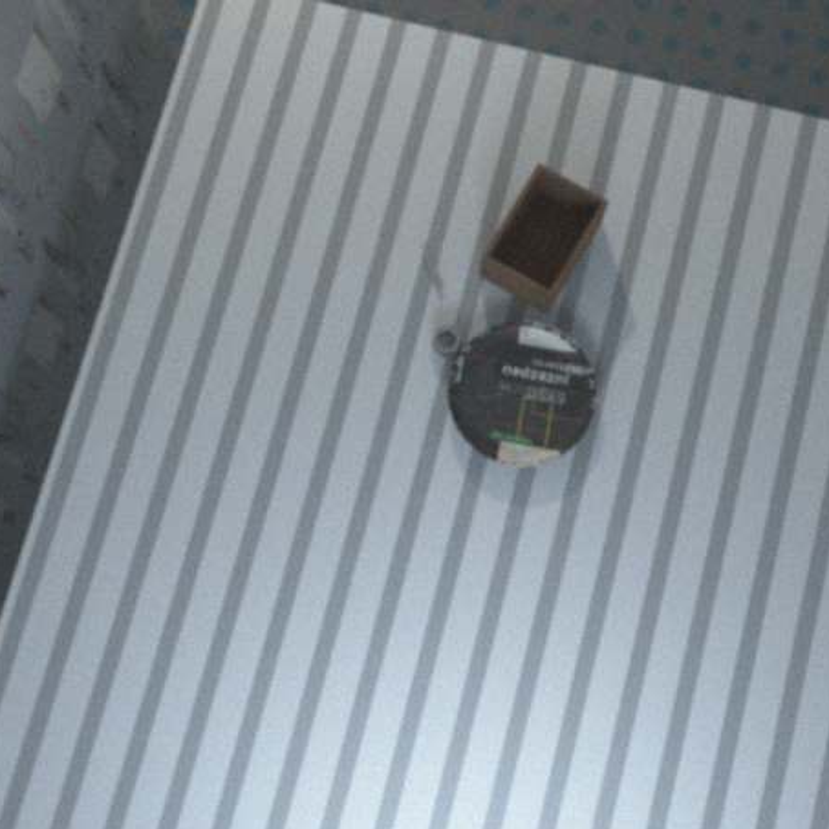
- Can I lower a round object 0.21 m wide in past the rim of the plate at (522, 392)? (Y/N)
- N.
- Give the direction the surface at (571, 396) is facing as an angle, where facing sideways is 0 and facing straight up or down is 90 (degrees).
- 89 deg.
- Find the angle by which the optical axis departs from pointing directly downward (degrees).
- 12 deg.
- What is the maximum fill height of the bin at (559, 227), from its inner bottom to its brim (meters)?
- 0.05 m.
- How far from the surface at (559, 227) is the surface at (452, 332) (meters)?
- 0.15 m.
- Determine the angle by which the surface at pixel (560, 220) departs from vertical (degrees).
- 90 deg.
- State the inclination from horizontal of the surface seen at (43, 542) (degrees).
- 0 deg.
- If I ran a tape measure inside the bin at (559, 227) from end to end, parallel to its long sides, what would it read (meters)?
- 0.10 m.
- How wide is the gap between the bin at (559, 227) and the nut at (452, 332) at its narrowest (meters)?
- 0.06 m.
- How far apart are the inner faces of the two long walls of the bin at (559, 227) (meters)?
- 0.07 m.
